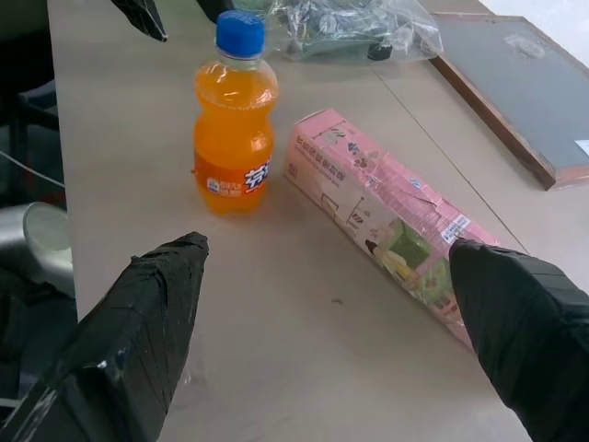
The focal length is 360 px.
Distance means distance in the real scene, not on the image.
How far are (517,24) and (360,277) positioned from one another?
636 mm

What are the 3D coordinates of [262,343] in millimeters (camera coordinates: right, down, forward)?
(-19, 82, 244)

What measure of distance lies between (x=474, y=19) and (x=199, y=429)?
72.4 centimetres

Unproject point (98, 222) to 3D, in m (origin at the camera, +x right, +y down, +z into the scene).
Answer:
(-0.150, 0.001, 0.280)

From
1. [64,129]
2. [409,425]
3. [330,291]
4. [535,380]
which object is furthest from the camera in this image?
[64,129]

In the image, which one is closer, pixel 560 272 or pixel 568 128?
pixel 560 272

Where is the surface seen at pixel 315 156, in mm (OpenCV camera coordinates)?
(20, -55, 304)

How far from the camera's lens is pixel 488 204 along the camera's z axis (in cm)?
36.7

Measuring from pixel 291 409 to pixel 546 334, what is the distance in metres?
0.19

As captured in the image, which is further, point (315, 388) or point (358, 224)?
point (358, 224)

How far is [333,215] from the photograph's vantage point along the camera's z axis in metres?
0.32

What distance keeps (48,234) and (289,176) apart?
0.25 meters

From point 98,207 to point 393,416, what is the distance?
0.868 ft

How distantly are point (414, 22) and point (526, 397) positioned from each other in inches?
19.42

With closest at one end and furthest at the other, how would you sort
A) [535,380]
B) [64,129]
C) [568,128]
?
[535,380]
[64,129]
[568,128]

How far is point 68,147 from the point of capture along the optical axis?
32.2cm

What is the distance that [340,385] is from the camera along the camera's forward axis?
236mm

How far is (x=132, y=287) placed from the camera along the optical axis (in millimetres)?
67

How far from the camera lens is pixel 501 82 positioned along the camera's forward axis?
49.2cm

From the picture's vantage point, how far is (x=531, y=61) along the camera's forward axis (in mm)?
554

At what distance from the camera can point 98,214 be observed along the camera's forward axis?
0.933ft

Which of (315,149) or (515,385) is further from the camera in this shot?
(315,149)

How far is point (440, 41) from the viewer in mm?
474
